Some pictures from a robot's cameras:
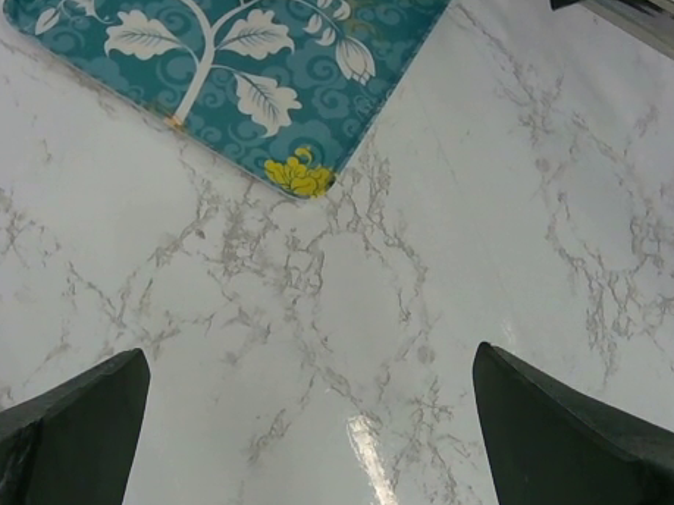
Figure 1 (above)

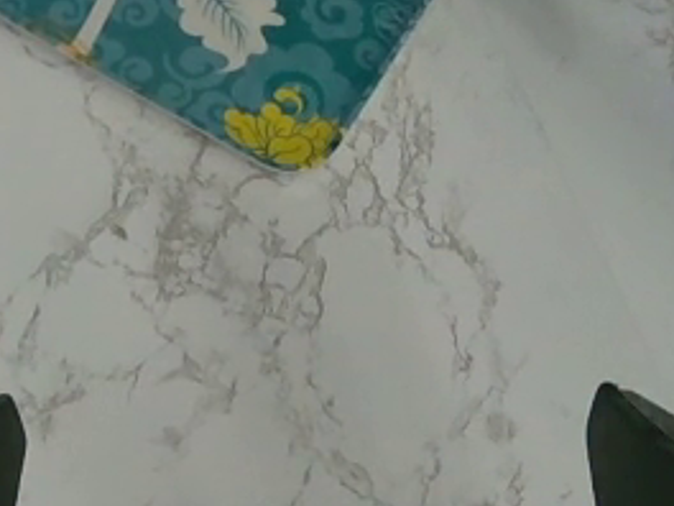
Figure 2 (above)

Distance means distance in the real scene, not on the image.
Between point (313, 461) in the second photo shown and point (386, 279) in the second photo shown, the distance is 85 mm.
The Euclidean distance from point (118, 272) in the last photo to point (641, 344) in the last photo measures 228 mm.
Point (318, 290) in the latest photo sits 419 mm from the camera.
